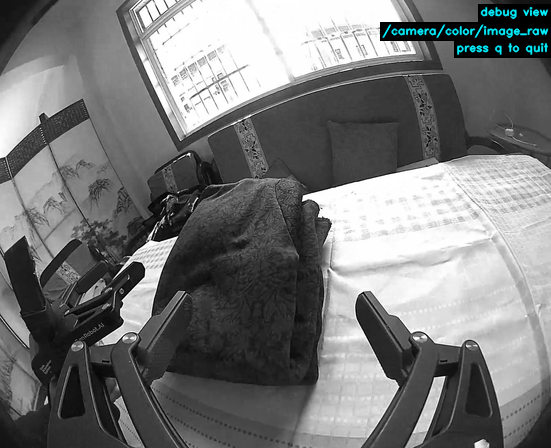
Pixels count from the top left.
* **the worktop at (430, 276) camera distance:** 21cm
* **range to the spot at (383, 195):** 40cm
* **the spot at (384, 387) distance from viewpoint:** 13cm
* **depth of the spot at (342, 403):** 13cm
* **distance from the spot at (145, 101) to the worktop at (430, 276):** 199cm
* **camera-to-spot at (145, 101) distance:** 125cm
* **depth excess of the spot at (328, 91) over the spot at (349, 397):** 81cm
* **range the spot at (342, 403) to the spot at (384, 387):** 4cm
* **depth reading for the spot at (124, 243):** 157cm
